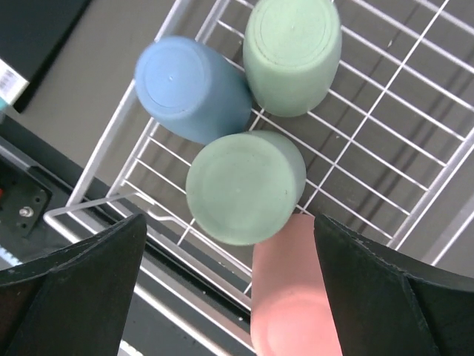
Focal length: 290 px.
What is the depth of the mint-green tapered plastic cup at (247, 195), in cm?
15.2
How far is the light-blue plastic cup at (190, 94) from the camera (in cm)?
19.4
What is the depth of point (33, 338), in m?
0.066
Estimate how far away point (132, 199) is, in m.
0.349
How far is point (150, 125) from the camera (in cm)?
30.0
